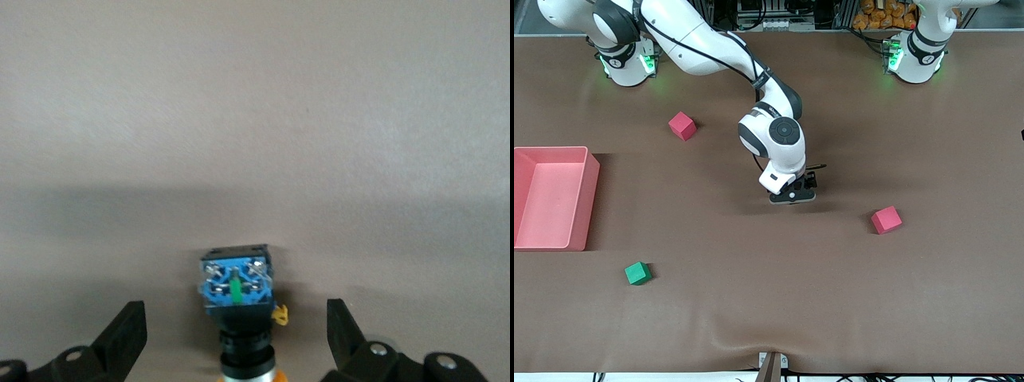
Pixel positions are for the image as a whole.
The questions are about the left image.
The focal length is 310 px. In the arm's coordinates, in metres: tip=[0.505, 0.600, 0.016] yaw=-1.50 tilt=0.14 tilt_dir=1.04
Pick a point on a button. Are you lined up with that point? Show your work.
Button: pixel (238, 298)
Where the gripper would land: (236, 304)
Error right in the image ≈ 0.004 m
Error up in the image ≈ 0.008 m
Image right, in the arm's axes = (cos(yaw), sin(yaw)) = (cos(-1.50), sin(-1.50)) = (0.071, -0.997)
Image up, in the arm's axes = (-sin(yaw), cos(yaw)) = (0.997, 0.071)
Move = error right × image right + error up × image up = 0.004 × (0.071, -0.997) + 0.008 × (0.997, 0.071) = (0.008, -0.003) m
New position = tip + move = (0.505, 0.600) + (0.008, -0.003) = (0.513, 0.597) m
Distance to move = √(0.008² + (-0.003)²) = 0.009 m
Lined up (within 0.02 m)? 0.009 < 0.02, so yes
